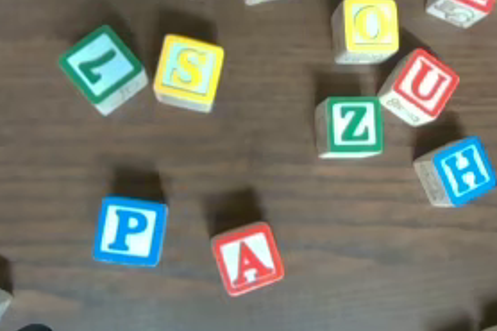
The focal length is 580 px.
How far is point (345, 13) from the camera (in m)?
0.313
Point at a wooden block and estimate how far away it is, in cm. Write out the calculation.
Location: (102, 67)
Edge pixels: (81, 88), (129, 50)
Size in pixels = √((129 − 81)² + (88 − 50)²) = 61 px
Physical size ≈ 2.9 cm
Distance from the camera = focal length × physical size / size in pixels = 580 × 2.9 / 61 = 27.6 cm
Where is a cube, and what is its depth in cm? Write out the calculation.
Location: (456, 170)
Edge pixels: (424, 189), (489, 159)
Size in pixels = √((489 − 424)² + (189 − 159)²) = 72 px
Physical size ≈ 4.0 cm
Distance from the camera = focal length × physical size / size in pixels = 580 × 4.0 / 72 = 32.2 cm
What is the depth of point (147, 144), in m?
0.313
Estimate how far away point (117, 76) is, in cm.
28.2
